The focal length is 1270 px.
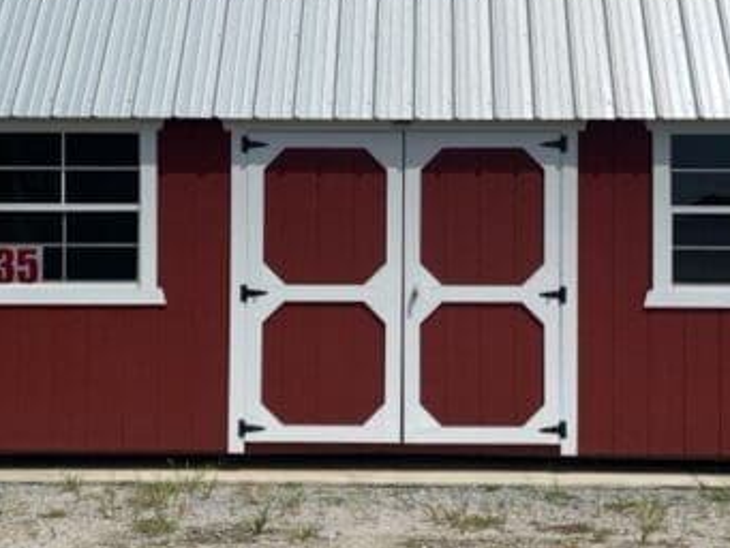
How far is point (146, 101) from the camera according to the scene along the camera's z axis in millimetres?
7924

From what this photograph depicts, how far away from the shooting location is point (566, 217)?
794 cm

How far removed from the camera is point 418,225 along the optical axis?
26.2 ft

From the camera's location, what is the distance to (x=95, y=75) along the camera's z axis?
317 inches

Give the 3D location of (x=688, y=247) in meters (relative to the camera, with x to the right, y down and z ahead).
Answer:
(2.04, -0.17, 7.97)

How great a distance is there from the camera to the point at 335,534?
658cm

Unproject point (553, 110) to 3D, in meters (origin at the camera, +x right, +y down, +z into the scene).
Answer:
(1.17, -1.01, 7.80)

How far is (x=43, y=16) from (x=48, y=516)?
10.9 feet

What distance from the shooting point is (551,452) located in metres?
8.04

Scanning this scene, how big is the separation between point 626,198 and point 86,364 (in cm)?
356

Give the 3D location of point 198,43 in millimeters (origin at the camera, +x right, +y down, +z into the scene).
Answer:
(-1084, -1495, 8208)

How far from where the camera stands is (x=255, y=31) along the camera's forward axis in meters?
8.26

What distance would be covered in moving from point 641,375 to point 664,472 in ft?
2.22

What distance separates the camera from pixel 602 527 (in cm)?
672

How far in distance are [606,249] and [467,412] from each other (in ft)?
4.42

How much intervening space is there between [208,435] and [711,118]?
12.2 feet

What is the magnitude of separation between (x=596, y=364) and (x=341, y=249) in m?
1.76

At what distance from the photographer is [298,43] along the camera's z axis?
8.21 m
